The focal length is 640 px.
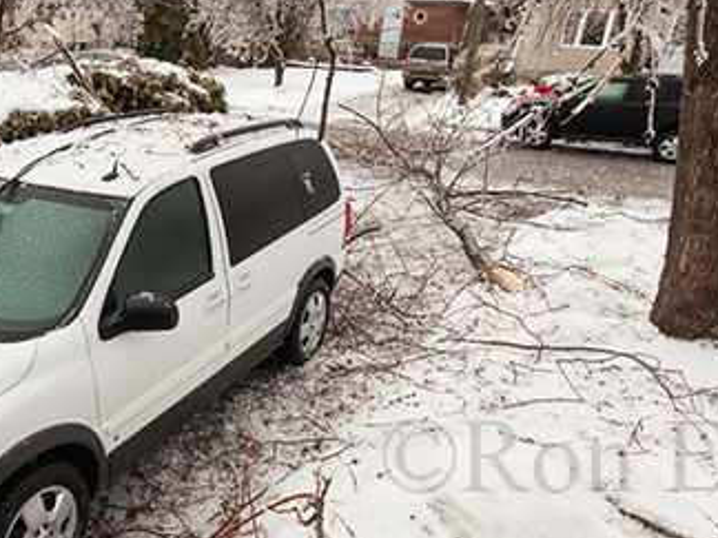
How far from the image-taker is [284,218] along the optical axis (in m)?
4.33

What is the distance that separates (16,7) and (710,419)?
11.5m

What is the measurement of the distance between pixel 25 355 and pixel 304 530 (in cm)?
163

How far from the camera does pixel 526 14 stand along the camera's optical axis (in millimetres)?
3238

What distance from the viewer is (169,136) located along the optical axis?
3937 mm

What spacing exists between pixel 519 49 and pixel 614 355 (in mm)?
2337

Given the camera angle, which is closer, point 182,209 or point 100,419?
point 100,419

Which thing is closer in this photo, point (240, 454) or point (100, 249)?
point (100, 249)

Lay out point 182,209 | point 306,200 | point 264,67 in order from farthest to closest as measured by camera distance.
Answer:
point 264,67, point 306,200, point 182,209

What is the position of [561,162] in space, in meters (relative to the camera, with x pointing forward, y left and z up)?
(14.59, -3.79, 2.09)

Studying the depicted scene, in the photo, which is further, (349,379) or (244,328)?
(349,379)

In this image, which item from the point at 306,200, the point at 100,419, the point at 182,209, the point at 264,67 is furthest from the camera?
the point at 264,67

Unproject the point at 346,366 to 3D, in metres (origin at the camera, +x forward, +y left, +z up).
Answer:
(4.95, 0.14, -0.75)

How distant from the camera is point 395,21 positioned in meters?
40.5

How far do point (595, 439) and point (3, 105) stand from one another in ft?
18.0

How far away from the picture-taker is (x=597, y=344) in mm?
5188

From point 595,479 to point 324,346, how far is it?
7.11 ft

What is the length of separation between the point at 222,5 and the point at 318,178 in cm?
2012

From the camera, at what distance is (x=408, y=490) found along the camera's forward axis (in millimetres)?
3521

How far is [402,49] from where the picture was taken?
39.4 m

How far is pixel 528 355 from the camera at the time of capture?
16.6 ft

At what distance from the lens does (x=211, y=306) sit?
3491 mm

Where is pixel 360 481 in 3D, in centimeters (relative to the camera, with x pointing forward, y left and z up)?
(355, 3, -117)
